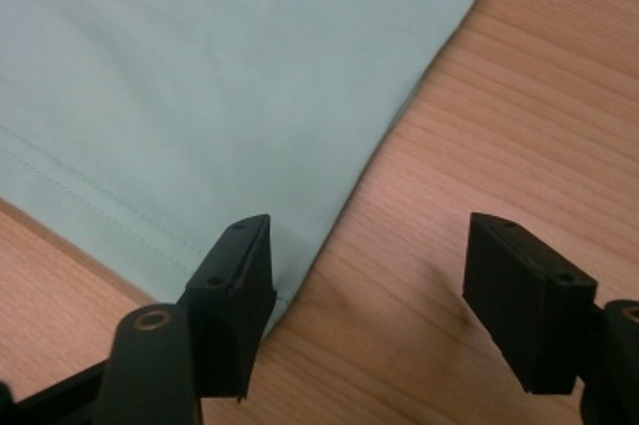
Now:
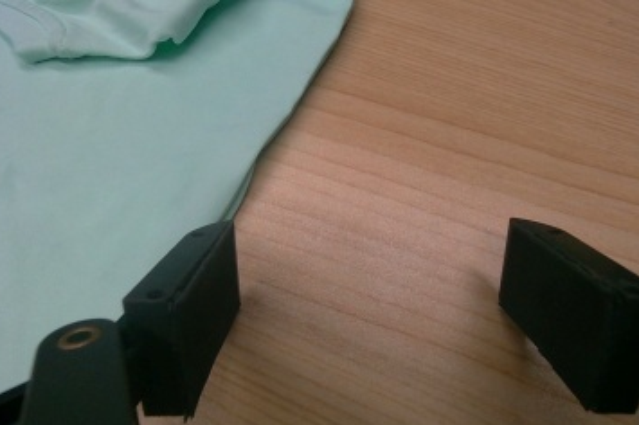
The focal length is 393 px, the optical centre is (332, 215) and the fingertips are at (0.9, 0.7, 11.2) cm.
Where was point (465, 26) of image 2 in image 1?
out of view
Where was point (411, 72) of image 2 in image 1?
[568, 12]
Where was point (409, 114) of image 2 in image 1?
[565, 51]
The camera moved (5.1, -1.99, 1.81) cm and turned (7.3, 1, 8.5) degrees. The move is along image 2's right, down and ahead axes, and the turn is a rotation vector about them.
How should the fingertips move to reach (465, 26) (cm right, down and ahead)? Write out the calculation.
In image 1: out of view, so can't triangulate
Estimated depth ≈ 16.7 cm
Right of the camera = (x − centre x) × depth / focal length = (465 − 332) × 16.7 / 393 = 5.7 cm
Down from the camera = (y − centre y) × depth / focal length = (26 − 215) × 16.7 / 393 = -8.0 cm
Offset = (right, down, depth) − fingertips = (5.7, -8.0, 16.7) − (0.9, 0.7, 11.2) = (4.8, -8.7, 5.5) cm
Between the fingers? no
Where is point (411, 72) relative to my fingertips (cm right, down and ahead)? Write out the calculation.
In image 1: (568, 12)
Lens distortion: small
With the camera's turn undone = (568, 12) rotated by (-7.3, -1, -8.5) degrees = (519, 44)
Shift in x = 519 − 411 = 108 px
Pixels from centre = 519 − 332 = 187 px
Depth = (focal length × move right − pixels from centre × move ahead) / shift = (393 × 5.1 − 187 × 1.81) / 108 = (2004.3 − 338.47) / 108 = 1665.83 / 108 = 15.4 cm
Right of the camera = (x − centre x) × depth / focal length = (411 − 332) × 15.4 / 393 = 3.1 cm
Down from the camera = (y − centre y) × depth / focal length = (72 − 215) × 15.4 / 393 = -5.6 cm
Offset = (right, down, depth) − fingertips = (3.1, -5.6, 15.4) − (0.9, 0.7, 11.2) = (2.2, -6.3, 4.2) cm
Between the fingers? no
